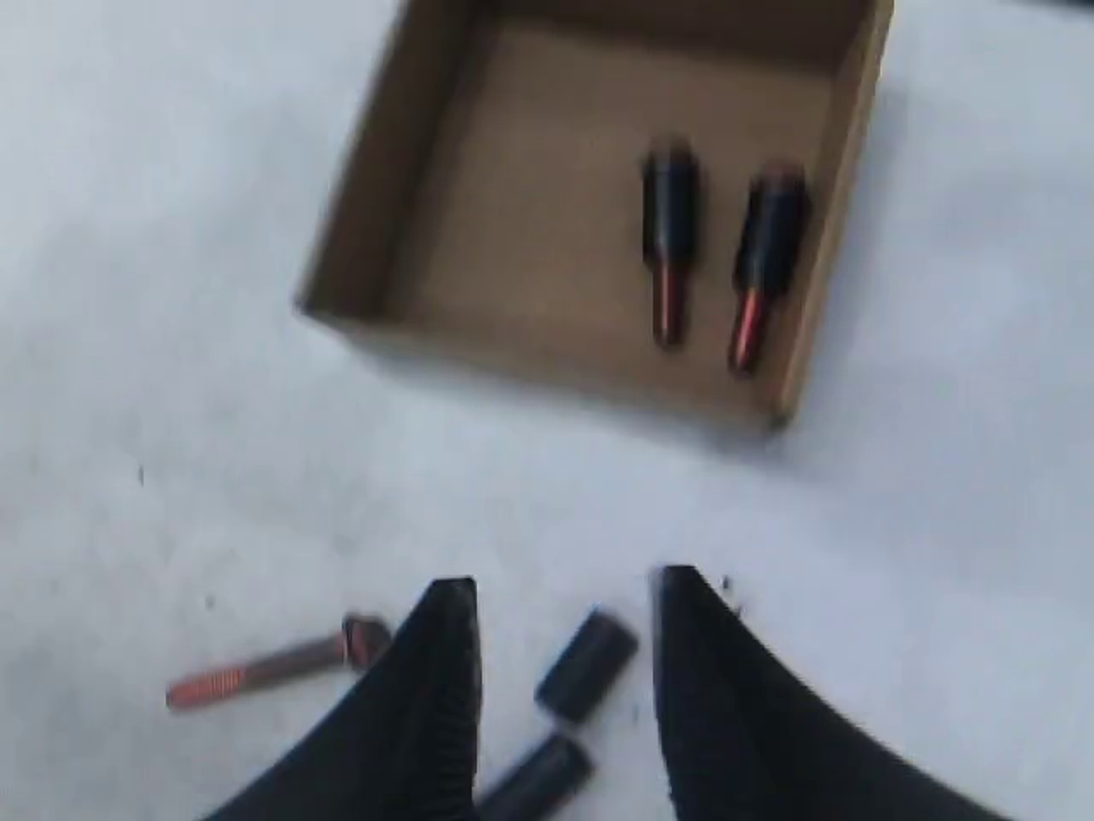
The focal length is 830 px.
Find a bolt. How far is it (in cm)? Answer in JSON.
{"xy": [354, 649], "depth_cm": 26.7}
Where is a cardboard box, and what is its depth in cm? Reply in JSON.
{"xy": [484, 226], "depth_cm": 28.9}
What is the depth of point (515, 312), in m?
0.283
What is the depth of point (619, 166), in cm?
28.9
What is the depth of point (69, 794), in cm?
26.9
